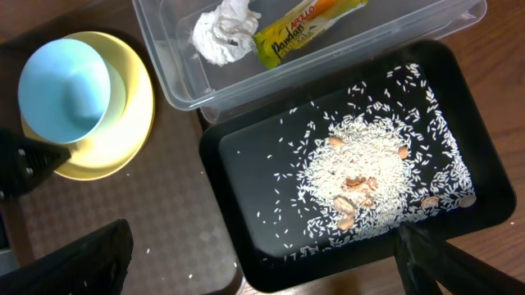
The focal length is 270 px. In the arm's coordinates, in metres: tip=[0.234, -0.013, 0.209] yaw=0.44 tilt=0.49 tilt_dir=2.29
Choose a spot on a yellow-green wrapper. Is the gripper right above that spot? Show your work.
Yellow-green wrapper: pixel (308, 29)
Spot straight below the gripper: (287, 183)
Error right in the image ≈ 0.023 m
Error up in the image ≈ 0.168 m
Image right, in the arm's axes = (cos(yaw), sin(yaw)) = (cos(0.44), sin(0.44)) = (0.905, 0.426)
Image up, in the arm's axes = (-sin(yaw), cos(yaw)) = (-0.426, 0.905)
Move = error right × image right + error up × image up = 0.023 × (0.905, 0.426) + 0.168 × (-0.426, 0.905) = (-0.051, 0.162) m
Goal = tip + move = (0.234, -0.013) + (-0.051, 0.162) = (0.183, 0.149) m
Distance to move = √((-0.051)² + 0.162²) = 0.170 m
Lined up (within 0.02 m)? 0.170 ≥ 0.02, so no
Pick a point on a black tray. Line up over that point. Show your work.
Black tray: pixel (245, 180)
Spot straight below the gripper: (287, 183)
Error right in the image ≈ -0.051 m
Error up in the image ≈ 0.003 m
Image right, in the arm's axes = (cos(yaw), sin(yaw)) = (cos(0.44), sin(0.44)) = (0.905, 0.426)
Image up, in the arm's axes = (-sin(yaw), cos(yaw)) = (-0.426, 0.905)
Move = error right × image right + error up × image up = -0.051 × (0.905, 0.426) + 0.003 × (-0.426, 0.905) = (-0.047, -0.019) m
Goal = tip + move = (0.234, -0.013) + (-0.047, -0.019) = (0.187, -0.032) m
Distance to move = √((-0.047)² + (-0.019)²) = 0.051 m
Already lined up (within 0.02 m)? 0.051 ≥ 0.02, so no
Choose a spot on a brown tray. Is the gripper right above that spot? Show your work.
Brown tray: pixel (156, 238)
Spot straight below the gripper: (287, 183)
Error right in the image ≈ -0.165 m
Error up in the image ≈ -0.071 m
Image right, in the arm's axes = (cos(yaw), sin(yaw)) = (cos(0.44), sin(0.44)) = (0.905, 0.426)
Image up, in the arm's axes = (-sin(yaw), cos(yaw)) = (-0.426, 0.905)
Move = error right × image right + error up × image up = -0.165 × (0.905, 0.426) + (-0.071) × (-0.426, 0.905) = (-0.119, -0.135) m
Goal = tip + move = (0.234, -0.013) + (-0.119, -0.135) = (0.115, -0.148) m
Distance to move = √((-0.119)² + (-0.135)²) = 0.180 m
Lined up (within 0.02 m)? 0.180 ≥ 0.02, so no
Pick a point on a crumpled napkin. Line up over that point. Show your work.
Crumpled napkin: pixel (223, 33)
Spot straight below the gripper: (287, 183)
Error right in the image ≈ -0.067 m
Error up in the image ≈ 0.163 m
Image right, in the arm's axes = (cos(yaw), sin(yaw)) = (cos(0.44), sin(0.44)) = (0.905, 0.426)
Image up, in the arm's axes = (-sin(yaw), cos(yaw)) = (-0.426, 0.905)
Move = error right × image right + error up × image up = -0.067 × (0.905, 0.426) + 0.163 × (-0.426, 0.905) = (-0.130, 0.119) m
Goal = tip + move = (0.234, -0.013) + (-0.130, 0.119) = (0.104, 0.106) m
Distance to move = √((-0.130)² + 0.119²) = 0.176 m
Already lined up (within 0.02 m)? 0.176 ≥ 0.02, so no
